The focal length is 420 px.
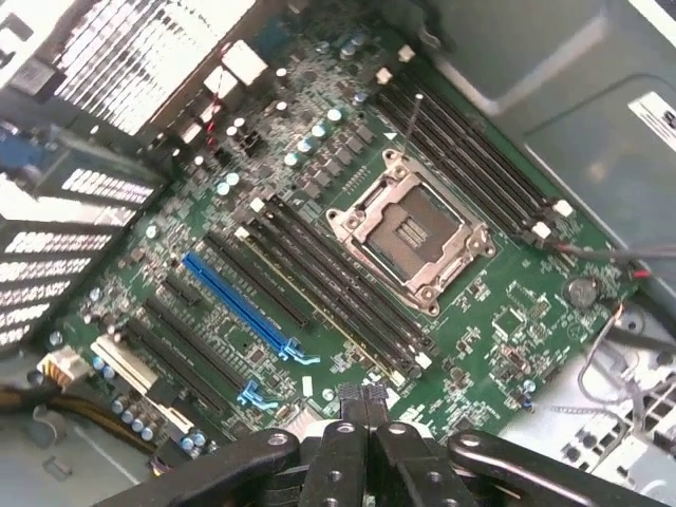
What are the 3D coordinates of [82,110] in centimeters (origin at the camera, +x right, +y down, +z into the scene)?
(-12.0, -7.0, 19.4)

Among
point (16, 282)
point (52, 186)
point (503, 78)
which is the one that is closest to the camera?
point (52, 186)

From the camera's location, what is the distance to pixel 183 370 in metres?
0.281

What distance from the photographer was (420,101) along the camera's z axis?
27.7 cm

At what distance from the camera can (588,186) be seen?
0.261 meters

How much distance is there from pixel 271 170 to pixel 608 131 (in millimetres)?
197

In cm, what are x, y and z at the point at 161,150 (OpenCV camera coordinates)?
(-11.5, -7.1, 27.0)

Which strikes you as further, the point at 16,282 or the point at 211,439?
the point at 211,439

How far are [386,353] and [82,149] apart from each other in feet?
0.702

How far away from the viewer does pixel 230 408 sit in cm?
29.1

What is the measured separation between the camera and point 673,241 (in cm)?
23.9

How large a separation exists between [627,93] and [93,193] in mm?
260

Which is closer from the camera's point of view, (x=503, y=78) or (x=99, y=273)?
(x=503, y=78)

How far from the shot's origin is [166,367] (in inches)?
10.99

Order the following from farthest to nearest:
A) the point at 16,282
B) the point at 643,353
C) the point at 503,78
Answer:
1. the point at 643,353
2. the point at 503,78
3. the point at 16,282

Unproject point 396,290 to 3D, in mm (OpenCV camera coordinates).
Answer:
(41, 22, 285)

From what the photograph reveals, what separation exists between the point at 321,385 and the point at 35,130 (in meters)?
0.218

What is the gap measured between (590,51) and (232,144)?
0.209 m

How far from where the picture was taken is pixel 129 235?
0.285m

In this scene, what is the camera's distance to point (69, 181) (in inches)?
7.51

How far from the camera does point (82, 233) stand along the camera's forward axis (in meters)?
0.238

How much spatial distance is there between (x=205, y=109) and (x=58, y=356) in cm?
18.8

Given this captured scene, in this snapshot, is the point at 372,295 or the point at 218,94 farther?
the point at 372,295
